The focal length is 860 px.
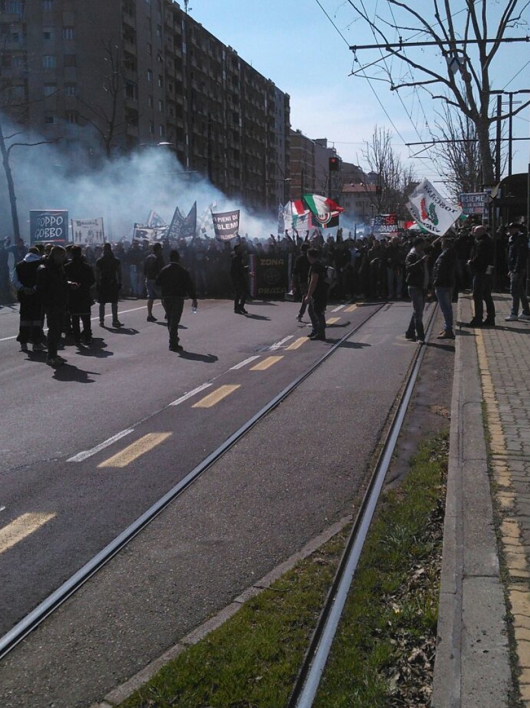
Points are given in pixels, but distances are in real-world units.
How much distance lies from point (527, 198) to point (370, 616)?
1912 centimetres

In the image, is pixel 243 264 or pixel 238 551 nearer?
pixel 238 551

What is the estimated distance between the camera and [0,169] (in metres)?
47.8

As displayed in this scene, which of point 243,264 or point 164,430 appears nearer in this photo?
point 164,430

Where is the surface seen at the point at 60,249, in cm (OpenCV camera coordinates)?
(-304, -155, 1268)

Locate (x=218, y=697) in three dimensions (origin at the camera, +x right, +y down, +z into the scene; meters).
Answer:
(-0.18, 1.30, 3.33)

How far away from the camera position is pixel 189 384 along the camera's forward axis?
10.6 meters

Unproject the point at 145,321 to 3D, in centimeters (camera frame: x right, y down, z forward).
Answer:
(-264, -73, 1903)

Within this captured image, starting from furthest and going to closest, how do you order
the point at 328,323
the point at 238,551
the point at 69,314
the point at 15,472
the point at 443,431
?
the point at 328,323 → the point at 69,314 → the point at 443,431 → the point at 15,472 → the point at 238,551

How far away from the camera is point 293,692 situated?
3.35m

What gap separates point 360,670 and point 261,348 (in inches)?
422

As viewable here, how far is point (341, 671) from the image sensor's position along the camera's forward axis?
348 cm

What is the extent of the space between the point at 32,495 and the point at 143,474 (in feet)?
2.88

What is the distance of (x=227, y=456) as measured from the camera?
715 centimetres

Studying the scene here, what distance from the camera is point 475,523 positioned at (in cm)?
489

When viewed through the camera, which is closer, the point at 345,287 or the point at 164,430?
the point at 164,430

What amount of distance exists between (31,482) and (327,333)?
411 inches

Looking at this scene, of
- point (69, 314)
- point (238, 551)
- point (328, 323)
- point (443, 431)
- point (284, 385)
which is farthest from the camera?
point (328, 323)

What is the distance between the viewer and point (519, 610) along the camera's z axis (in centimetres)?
376

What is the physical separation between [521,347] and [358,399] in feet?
12.7

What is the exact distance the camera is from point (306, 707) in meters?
3.24

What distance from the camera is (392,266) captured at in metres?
24.1

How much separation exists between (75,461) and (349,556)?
293 centimetres
